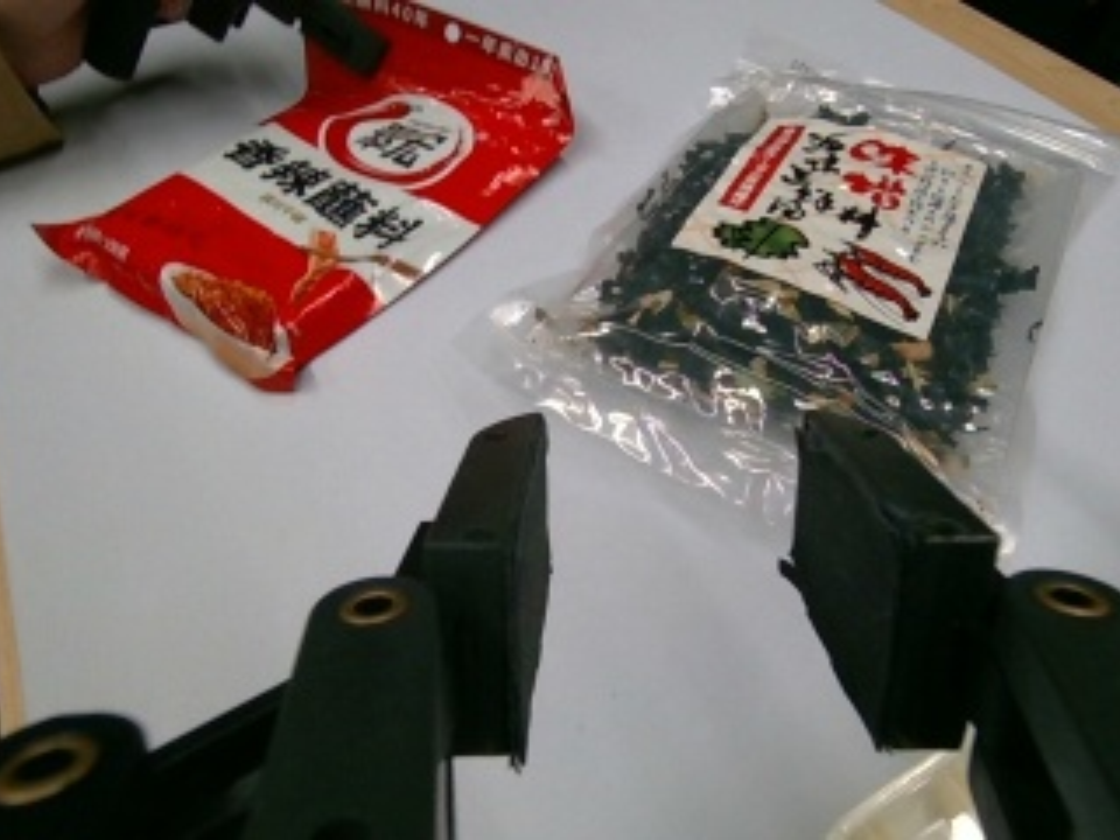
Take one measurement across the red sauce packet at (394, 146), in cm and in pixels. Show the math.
Actual size ~ 21.2 cm
Edge pixels: (157, 311), (534, 50)
Apparent size = sqrt((534 - 157)**2 + (311 - 50)**2) = 459 px
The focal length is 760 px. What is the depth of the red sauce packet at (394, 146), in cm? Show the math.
Distance from the camera = focal length * actual size / apparent size = 760 * 21.2 / 459 = 35.1 cm
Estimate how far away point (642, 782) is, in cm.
20.9
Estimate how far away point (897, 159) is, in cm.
33.3
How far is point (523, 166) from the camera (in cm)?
35.7
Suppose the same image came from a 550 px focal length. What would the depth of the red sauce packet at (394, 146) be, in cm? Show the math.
Distance from the camera = focal length * actual size / apparent size = 550 * 21.2 / 459 = 25.4 cm
